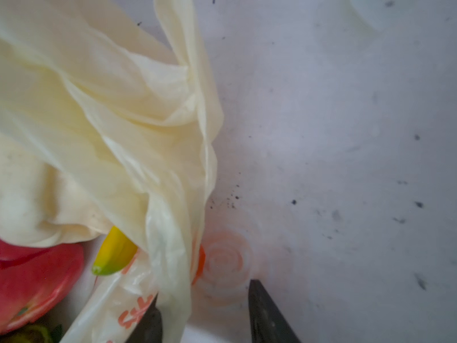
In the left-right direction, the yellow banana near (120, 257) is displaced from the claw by 4 cm to the left.
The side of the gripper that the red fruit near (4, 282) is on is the left.
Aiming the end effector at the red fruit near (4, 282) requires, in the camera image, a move up.
